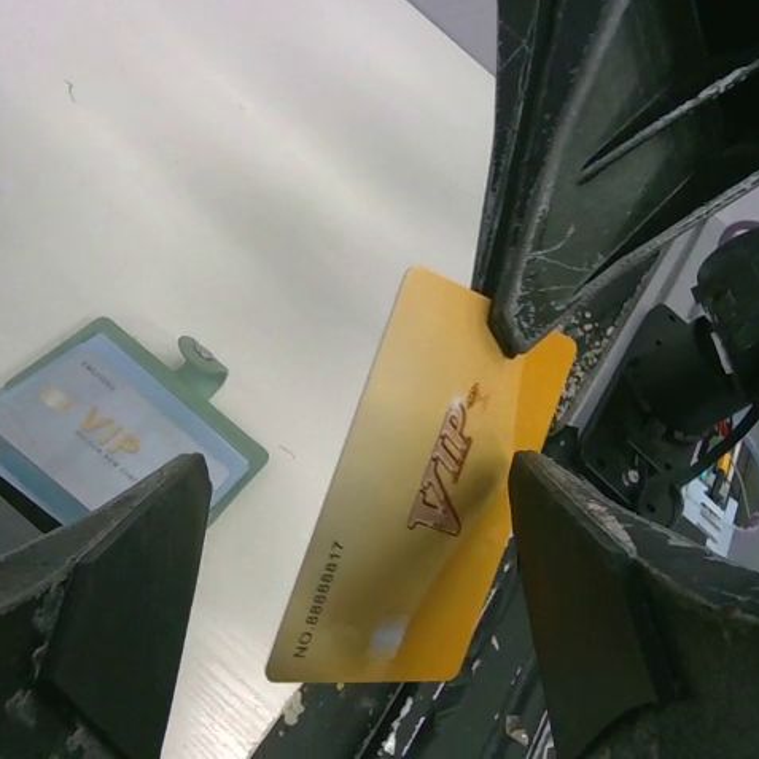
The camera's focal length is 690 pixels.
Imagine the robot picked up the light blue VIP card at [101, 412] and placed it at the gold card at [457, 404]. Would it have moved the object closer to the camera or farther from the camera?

Closer.

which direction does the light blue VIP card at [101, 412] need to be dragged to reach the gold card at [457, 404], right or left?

Right.

